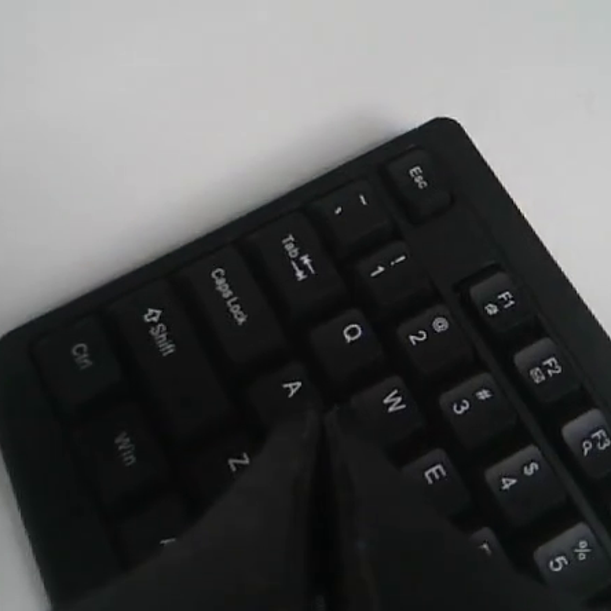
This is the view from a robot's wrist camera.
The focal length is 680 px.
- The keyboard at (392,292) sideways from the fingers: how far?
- 2 cm right
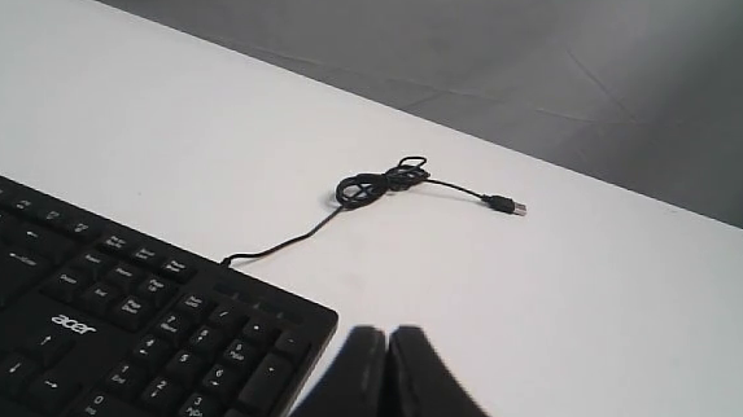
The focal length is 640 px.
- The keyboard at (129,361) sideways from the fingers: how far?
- 12 cm left
